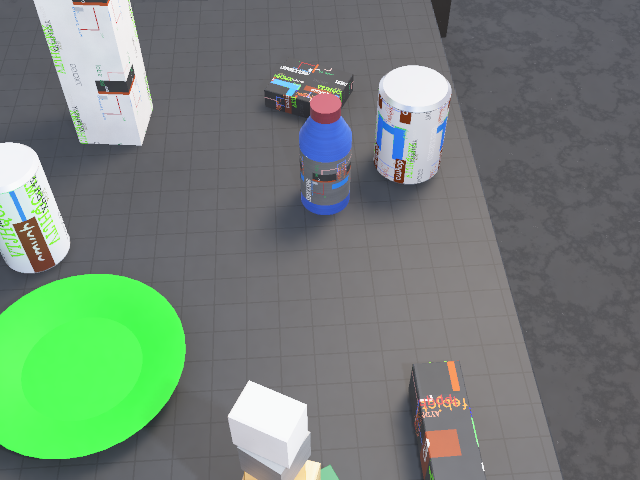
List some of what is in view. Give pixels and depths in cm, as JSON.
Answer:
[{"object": "block", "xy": [268, 424], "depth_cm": 45.4}]

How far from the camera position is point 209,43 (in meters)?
1.010

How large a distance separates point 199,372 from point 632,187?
5.220 feet

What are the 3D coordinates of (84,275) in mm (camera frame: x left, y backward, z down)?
(227, -740, 34)

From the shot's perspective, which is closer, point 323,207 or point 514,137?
point 323,207

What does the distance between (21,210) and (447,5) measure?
6.091 feet

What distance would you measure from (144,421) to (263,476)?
182mm

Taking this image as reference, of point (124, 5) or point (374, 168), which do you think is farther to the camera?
point (374, 168)

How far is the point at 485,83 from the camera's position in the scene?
224.4 centimetres

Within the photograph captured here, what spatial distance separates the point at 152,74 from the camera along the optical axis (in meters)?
0.968

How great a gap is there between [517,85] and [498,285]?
1.614 m

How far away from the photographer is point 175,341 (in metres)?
0.694

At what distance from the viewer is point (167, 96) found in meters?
0.941

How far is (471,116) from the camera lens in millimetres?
2150

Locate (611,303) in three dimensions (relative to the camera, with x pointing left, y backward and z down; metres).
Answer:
(-0.660, -1.738, 0.144)

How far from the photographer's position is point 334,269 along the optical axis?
76.8cm

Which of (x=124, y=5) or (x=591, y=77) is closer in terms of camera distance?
(x=124, y=5)

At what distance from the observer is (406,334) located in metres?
0.718
